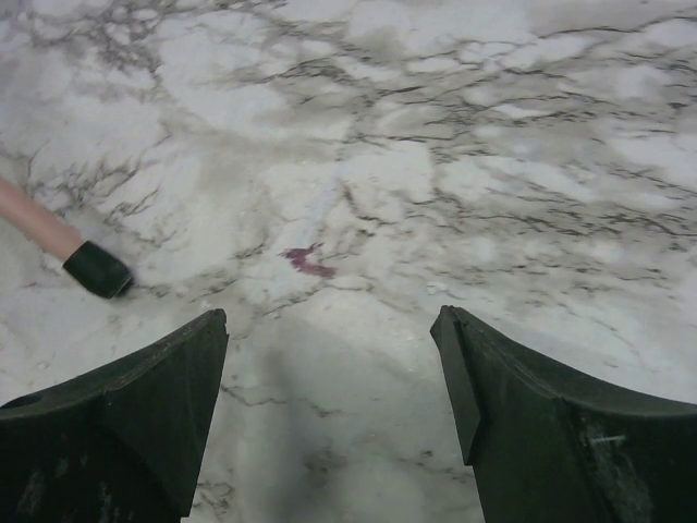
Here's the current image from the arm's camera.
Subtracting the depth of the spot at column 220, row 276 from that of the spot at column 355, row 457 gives -2 inches.
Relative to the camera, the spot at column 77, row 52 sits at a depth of 12 inches.
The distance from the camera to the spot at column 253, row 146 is 8 inches.
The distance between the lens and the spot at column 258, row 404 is 6 inches.
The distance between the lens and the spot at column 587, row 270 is 6 inches.
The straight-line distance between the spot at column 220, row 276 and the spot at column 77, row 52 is 9 inches.
